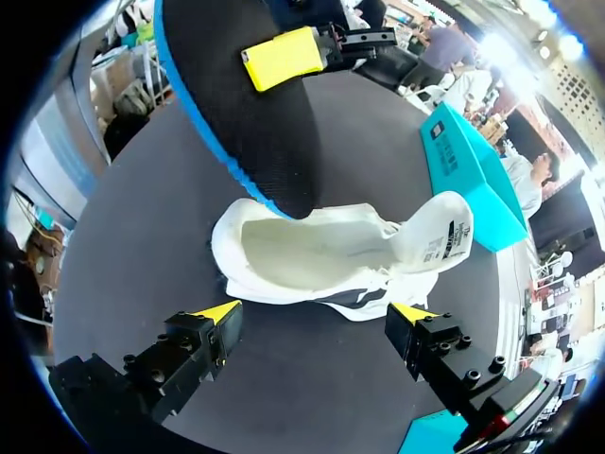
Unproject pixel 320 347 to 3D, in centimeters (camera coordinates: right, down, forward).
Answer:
(0.6, 13.9, 21.3)

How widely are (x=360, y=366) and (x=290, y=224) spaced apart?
0.668 feet

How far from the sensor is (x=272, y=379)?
0.594ft

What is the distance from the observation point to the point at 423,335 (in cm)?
6.4

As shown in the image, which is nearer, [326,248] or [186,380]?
[186,380]

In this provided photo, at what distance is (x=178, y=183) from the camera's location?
0.235 metres

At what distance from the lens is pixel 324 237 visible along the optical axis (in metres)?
0.190

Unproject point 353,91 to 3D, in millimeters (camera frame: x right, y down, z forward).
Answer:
(116, -439, 498)

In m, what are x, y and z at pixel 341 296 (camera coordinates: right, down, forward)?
(0.024, 0.058, 0.175)

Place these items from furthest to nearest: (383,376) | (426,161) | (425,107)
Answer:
(425,107), (426,161), (383,376)

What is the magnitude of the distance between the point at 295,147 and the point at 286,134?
0.034 ft

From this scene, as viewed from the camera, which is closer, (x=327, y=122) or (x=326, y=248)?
(x=326, y=248)

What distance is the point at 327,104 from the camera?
0.416 m

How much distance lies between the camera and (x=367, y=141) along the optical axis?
0.395 metres

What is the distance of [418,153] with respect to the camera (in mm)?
452

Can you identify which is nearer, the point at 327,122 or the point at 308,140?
the point at 308,140

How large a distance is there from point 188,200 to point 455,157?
51.3cm

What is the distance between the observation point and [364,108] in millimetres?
464

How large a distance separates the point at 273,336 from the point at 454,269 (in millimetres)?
360

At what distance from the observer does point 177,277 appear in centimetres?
19.2

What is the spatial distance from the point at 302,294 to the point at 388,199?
0.260 metres

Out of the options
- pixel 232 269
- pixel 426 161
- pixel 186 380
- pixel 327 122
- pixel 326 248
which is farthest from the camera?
pixel 426 161

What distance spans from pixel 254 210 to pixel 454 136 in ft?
1.576
